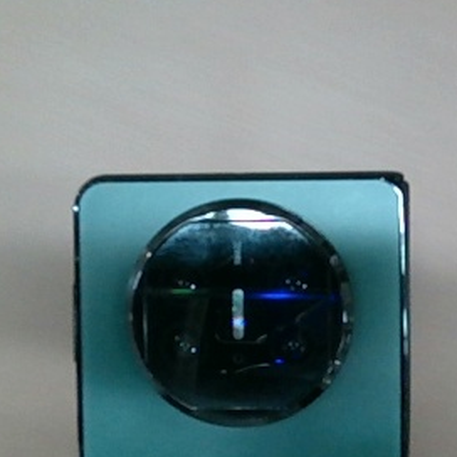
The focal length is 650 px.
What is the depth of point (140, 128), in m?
0.199
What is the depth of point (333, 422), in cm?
13.3
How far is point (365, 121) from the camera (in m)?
0.203
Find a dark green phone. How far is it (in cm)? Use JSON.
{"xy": [241, 301], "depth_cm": 12.8}
